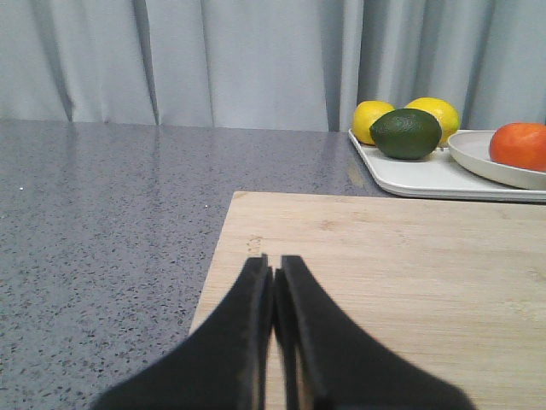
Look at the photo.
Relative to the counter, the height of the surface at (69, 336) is 0 inches.
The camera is 6 inches above the counter.
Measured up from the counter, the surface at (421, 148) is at 1 inch.
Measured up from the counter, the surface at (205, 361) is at 4 inches.
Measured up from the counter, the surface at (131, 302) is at 0 inches.
